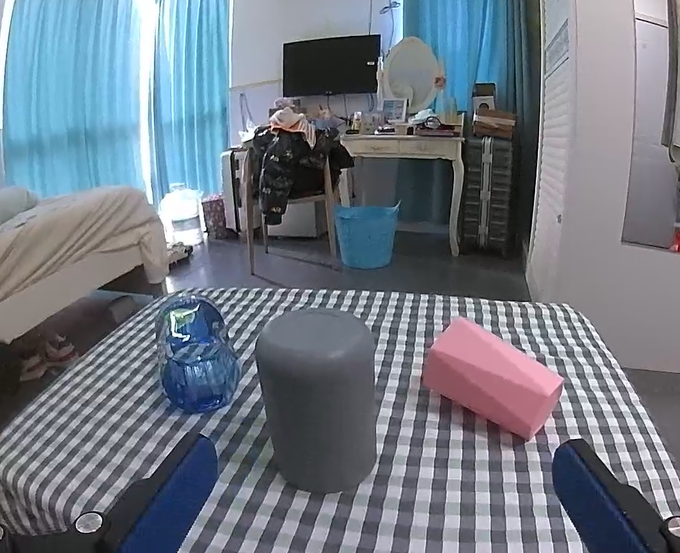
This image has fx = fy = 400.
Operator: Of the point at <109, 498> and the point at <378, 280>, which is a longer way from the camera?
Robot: The point at <378, 280>
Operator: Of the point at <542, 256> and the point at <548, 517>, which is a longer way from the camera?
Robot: The point at <542, 256>
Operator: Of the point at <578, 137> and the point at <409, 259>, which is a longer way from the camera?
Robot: The point at <409, 259>
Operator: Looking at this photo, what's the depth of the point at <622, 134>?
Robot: Approximately 925 millimetres
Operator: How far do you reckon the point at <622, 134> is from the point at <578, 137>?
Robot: Approximately 145 millimetres
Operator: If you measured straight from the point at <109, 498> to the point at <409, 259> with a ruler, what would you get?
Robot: Approximately 2208 millimetres
